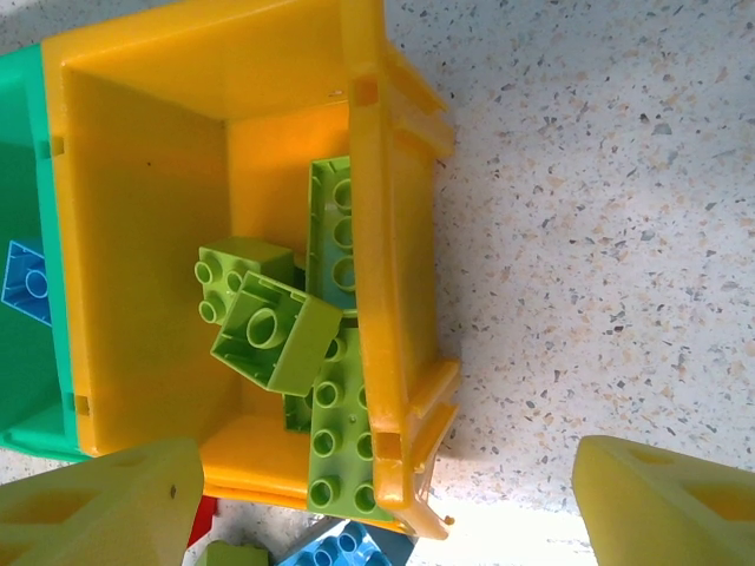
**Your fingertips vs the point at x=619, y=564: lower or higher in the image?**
Higher

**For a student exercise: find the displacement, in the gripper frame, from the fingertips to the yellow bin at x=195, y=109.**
Left: 3.1 inches, up: 2.1 inches, forward: 5.4 inches

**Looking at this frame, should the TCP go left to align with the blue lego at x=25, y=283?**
Yes

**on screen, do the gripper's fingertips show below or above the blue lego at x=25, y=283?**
Below

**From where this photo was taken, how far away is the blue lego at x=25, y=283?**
8.5 inches

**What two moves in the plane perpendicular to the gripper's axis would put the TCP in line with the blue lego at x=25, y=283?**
Left: 6.7 inches, down: 0.8 inches

